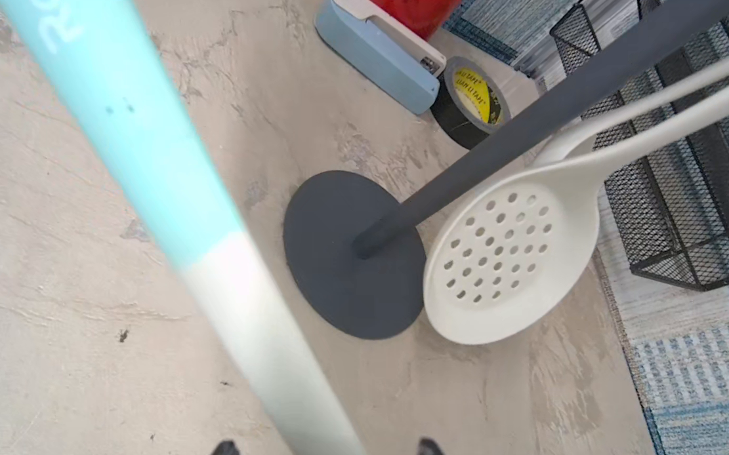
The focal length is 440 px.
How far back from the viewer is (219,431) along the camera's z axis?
0.846ft

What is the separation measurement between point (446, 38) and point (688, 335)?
44.9cm

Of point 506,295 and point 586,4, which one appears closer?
point 506,295

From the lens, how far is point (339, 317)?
1.100ft

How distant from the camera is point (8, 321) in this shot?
0.218 meters

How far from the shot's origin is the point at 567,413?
439mm

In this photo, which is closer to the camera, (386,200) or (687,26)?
(687,26)

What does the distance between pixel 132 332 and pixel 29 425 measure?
63mm

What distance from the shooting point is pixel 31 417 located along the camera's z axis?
21.0cm

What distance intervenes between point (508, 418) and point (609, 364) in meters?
0.187

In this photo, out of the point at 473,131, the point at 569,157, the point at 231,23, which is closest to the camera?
the point at 569,157

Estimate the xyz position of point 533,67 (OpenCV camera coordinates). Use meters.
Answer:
(0.275, -0.247, 0.754)

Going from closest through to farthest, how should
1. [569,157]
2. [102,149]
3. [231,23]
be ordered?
[102,149] → [569,157] → [231,23]

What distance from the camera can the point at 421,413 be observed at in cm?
34.4

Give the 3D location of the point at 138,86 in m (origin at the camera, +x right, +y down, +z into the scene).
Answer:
(-0.038, -0.022, 0.071)

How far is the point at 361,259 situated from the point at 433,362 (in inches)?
3.87

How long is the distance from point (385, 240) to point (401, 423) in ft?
0.414

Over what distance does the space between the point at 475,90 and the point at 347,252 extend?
318 millimetres

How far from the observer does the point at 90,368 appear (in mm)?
232

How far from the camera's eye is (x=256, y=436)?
26.9 cm

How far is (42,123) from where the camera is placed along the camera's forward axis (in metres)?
0.268

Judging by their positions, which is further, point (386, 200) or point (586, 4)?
point (586, 4)

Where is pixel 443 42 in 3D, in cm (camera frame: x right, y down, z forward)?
(10.7, -24.1, 62.5)
